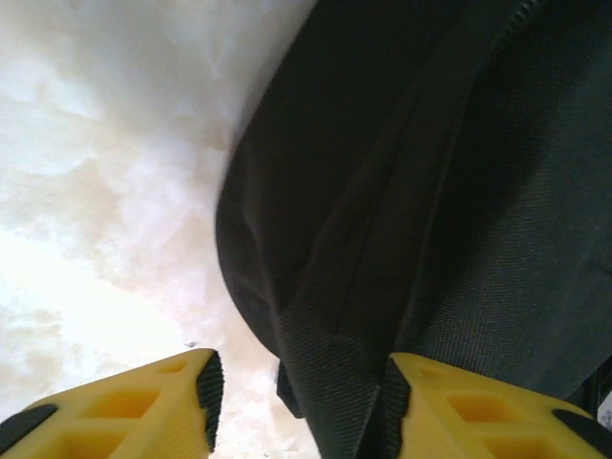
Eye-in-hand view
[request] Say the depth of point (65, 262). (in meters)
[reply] Its depth is about 0.152 meters.
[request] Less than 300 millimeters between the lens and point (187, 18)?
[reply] yes
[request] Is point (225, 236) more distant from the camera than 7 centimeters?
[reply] yes
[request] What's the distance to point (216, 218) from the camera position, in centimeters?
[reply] I'd estimate 17.3 centimeters.
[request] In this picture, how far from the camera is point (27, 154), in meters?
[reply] It's about 0.131 meters away.
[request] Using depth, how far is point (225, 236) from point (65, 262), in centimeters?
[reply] About 6.5 centimeters.
